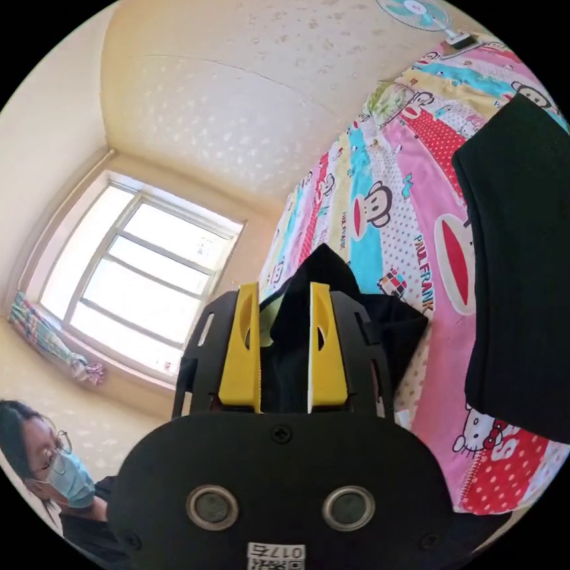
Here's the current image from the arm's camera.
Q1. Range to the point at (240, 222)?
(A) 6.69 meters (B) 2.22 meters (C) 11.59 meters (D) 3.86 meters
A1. B

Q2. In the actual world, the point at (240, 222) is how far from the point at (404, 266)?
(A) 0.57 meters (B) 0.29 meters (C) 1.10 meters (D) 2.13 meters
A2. D

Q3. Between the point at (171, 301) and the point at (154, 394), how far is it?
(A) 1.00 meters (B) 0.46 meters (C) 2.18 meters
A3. A

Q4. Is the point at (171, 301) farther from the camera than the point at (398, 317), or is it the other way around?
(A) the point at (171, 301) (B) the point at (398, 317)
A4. A

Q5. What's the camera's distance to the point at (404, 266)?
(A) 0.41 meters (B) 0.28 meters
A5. A

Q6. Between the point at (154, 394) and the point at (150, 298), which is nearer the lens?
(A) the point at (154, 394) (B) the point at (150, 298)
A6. A

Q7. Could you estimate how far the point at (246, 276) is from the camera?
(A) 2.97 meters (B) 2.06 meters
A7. B

